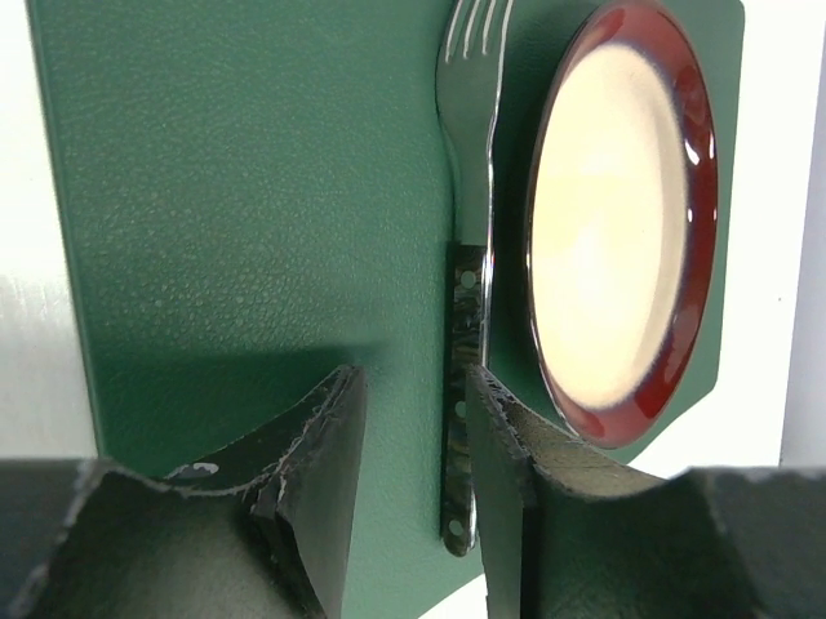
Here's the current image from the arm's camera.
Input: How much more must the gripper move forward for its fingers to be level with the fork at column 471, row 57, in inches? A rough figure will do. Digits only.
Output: 3
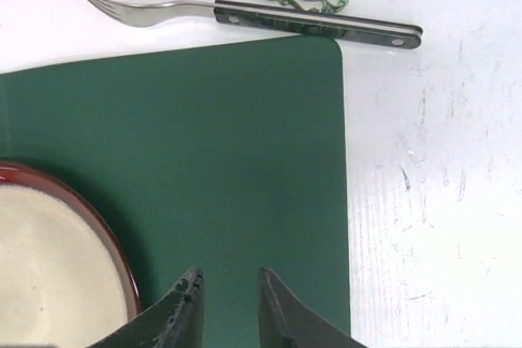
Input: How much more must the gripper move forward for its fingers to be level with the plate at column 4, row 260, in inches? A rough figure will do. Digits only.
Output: 3
